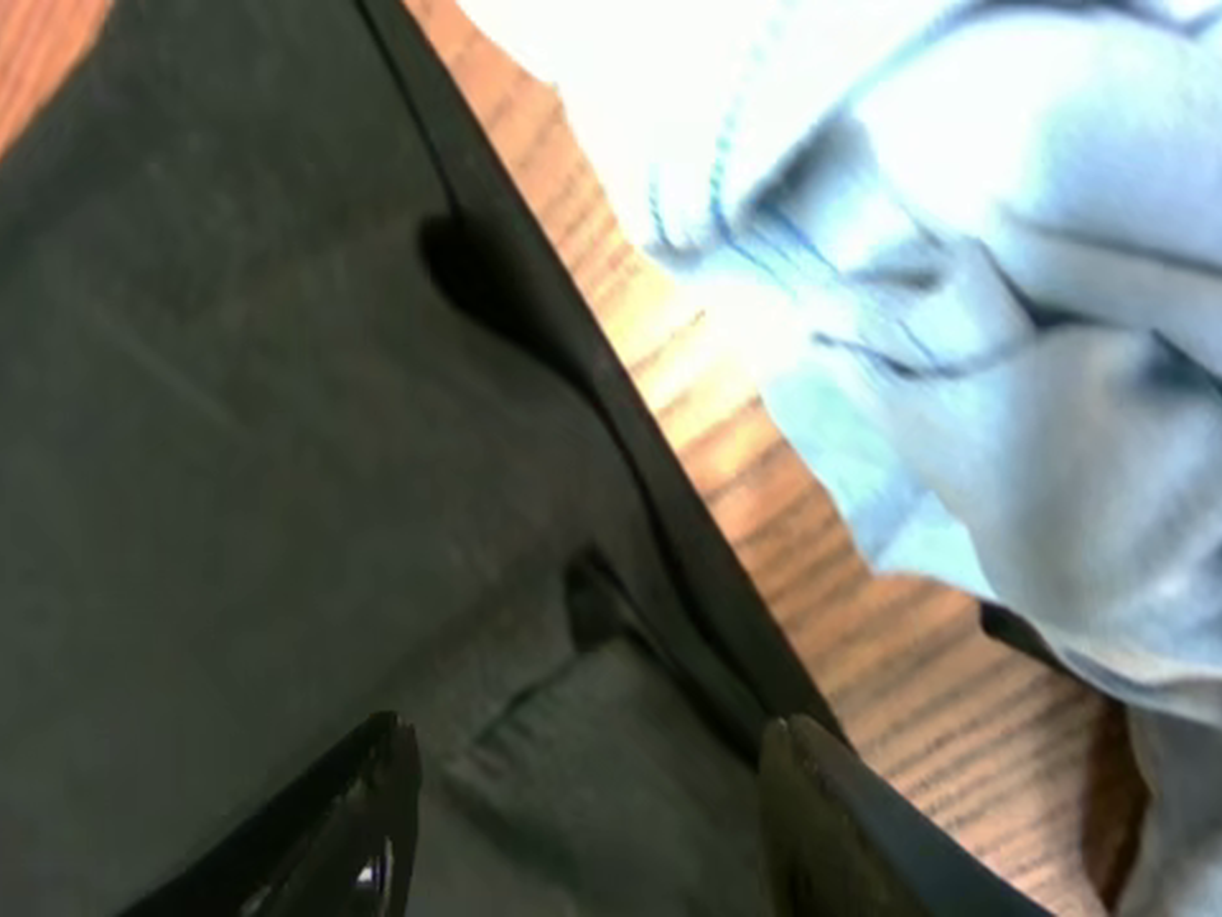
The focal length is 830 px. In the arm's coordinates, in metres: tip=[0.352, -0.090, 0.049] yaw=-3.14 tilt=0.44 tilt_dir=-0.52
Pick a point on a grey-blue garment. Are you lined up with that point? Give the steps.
Grey-blue garment: pixel (1032, 217)
Spot straight below the gripper: (707, 591)
Offset right in the image ~ 0.041 m
Offset up in the image ~ 0.060 m
Image right, in the arm's axes = (cos(yaw), sin(yaw)) = (cos(-3.14), sin(-3.14)) = (-1.000, -0.002)
Image up, in the arm's axes = (-sin(yaw), cos(yaw)) = (0.002, -1.000)
Move = offset right * image right + offset up * image up = 0.041 * (-1.000, -0.002) + 0.060 * (0.002, -1.000) = (-0.041, -0.060) m
New position = tip + move = (0.352, -0.090) + (-0.041, -0.060) = (0.311, -0.150) m
Distance to move = sqrt((-0.041)**2 + (-0.060)**2) = 0.073 m
Lined up (within 0.02 m)? 0.073 >= 0.02, so no
